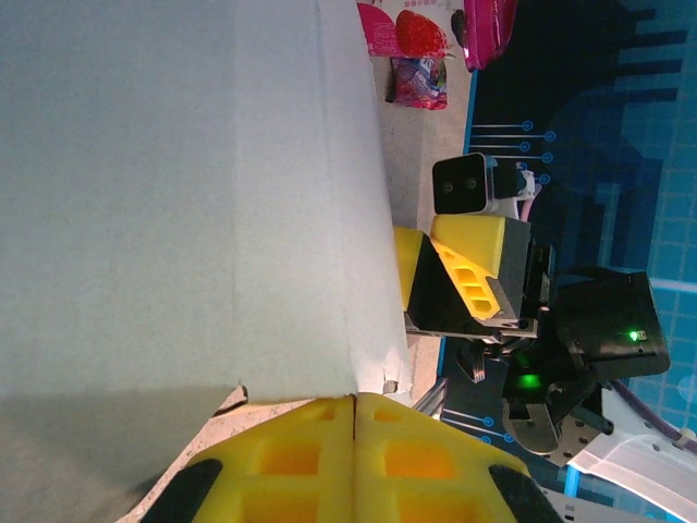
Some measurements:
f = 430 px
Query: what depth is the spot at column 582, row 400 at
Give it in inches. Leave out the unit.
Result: 12.3
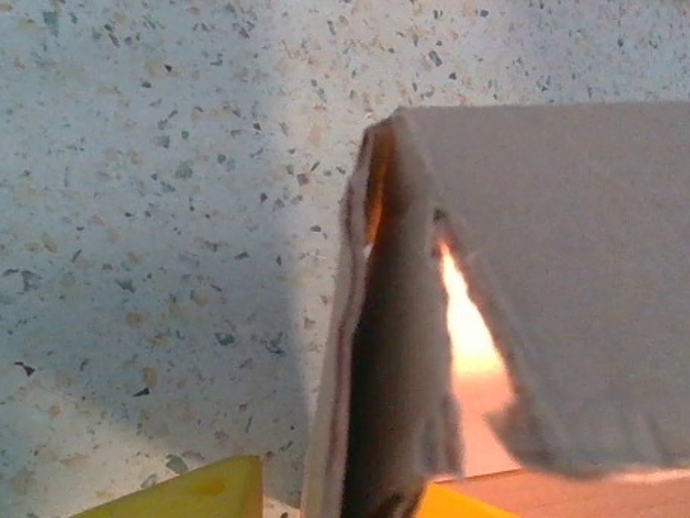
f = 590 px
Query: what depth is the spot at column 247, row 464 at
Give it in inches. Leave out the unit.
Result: 3.3
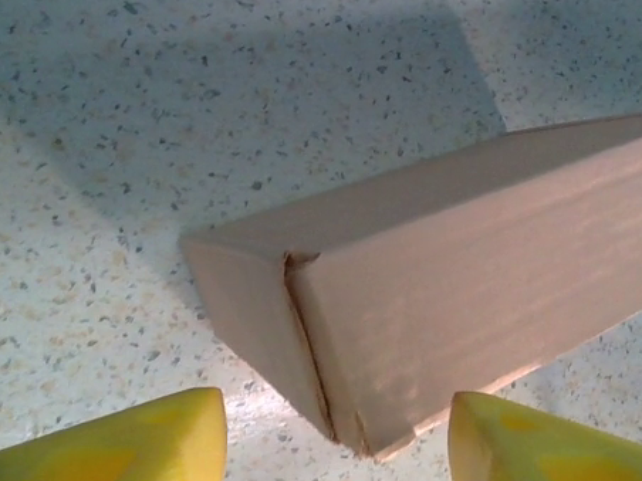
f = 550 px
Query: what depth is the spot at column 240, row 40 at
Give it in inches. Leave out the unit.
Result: 7.8
